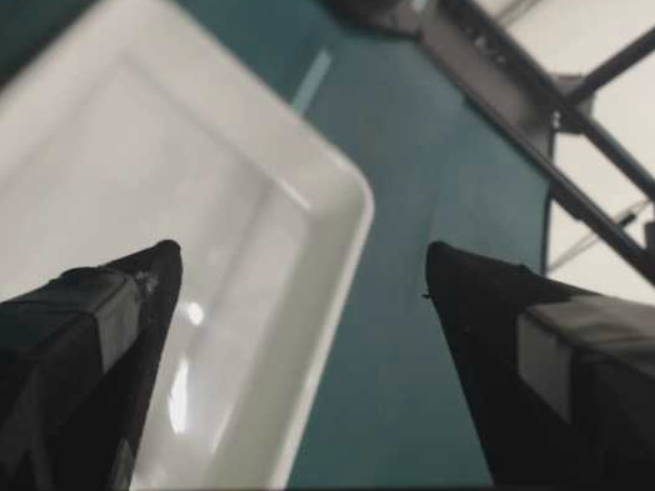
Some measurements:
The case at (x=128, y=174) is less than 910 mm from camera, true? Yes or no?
yes
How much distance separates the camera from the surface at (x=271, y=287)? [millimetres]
528 mm
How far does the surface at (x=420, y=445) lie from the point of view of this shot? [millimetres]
548 mm
